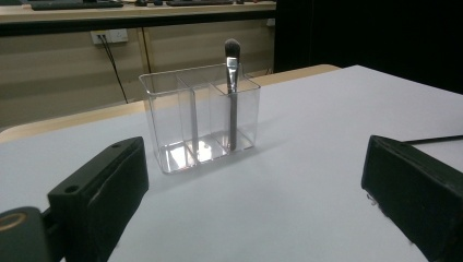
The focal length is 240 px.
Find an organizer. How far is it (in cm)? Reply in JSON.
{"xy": [191, 111], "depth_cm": 24.9}
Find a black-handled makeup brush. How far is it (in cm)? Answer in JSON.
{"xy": [232, 45], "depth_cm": 30.0}
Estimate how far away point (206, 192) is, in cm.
25.1
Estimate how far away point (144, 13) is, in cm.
123.4
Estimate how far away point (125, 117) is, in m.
0.387
